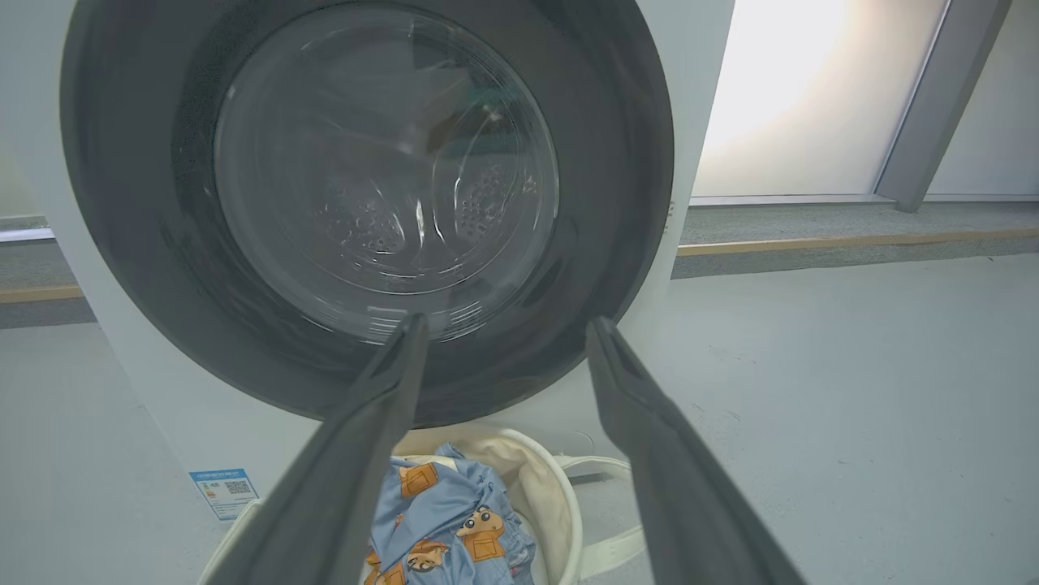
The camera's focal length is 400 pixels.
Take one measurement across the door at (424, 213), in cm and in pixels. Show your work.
True span ~ 47.9 cm
Endpoints: (82, 213), (666, 213)
Span in the image = 666 - 82 = 584 px
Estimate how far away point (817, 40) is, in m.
1.233
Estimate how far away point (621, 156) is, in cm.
33.6
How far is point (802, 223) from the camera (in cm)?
134.7
